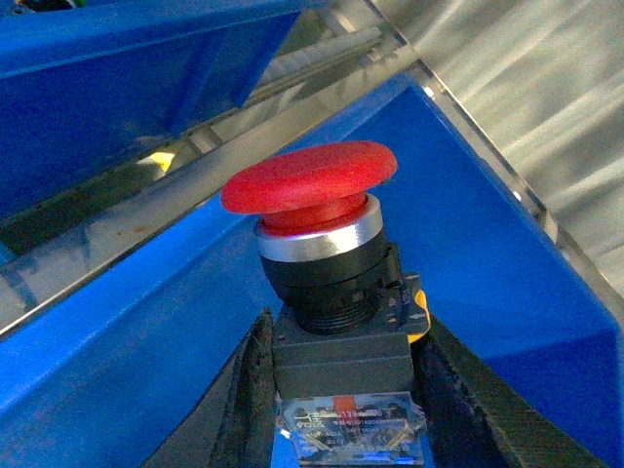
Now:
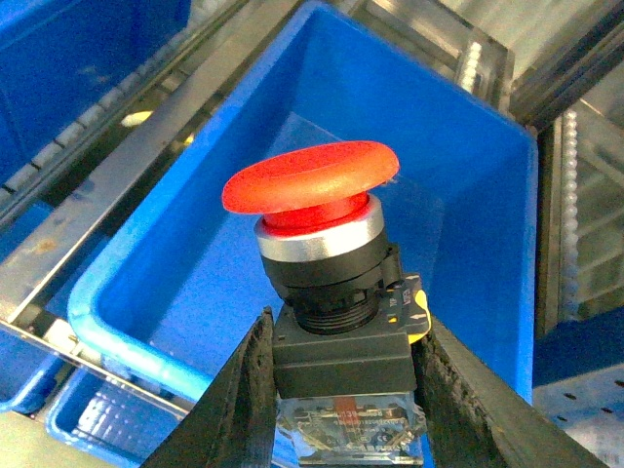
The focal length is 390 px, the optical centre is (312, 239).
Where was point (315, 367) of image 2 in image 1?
moved
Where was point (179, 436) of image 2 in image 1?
on the gripper
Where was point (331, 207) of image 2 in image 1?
moved
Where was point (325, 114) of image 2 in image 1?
hidden
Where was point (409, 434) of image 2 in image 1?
moved
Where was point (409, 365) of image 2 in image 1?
on the gripper
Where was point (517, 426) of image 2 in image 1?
on the gripper
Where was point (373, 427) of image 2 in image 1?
moved
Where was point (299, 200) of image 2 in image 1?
moved
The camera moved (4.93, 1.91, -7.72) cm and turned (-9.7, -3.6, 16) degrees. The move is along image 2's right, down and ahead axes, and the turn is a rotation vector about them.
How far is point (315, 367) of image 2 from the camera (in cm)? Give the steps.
Match in image 1: it moved, so can't triangulate
Estimated depth ≈ 8.4 cm
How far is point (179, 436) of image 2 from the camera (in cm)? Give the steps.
Match in image 1: it moves with the camera, so can't triangulate
Estimated depth ≈ 6.4 cm
